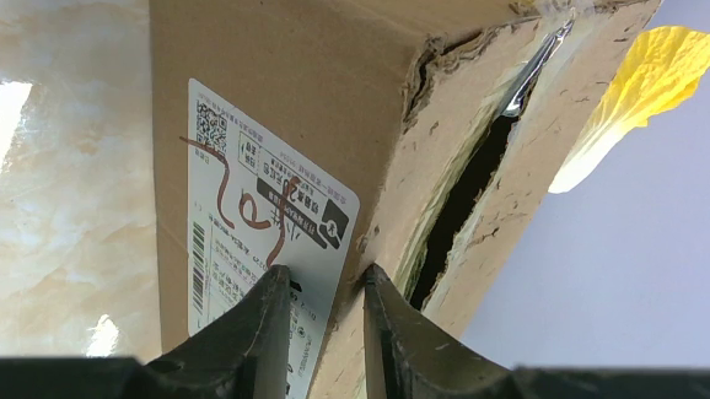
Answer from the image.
**Question:** Suppose you stand behind the camera facing the same way. Which shoulder, right or left, is the label seen at (245, 170) closer to?
**Answer:** left

**Question:** Which vertical edge of the picture, right or left, is furthest from the label seen at (245, 170)?
**Answer:** right

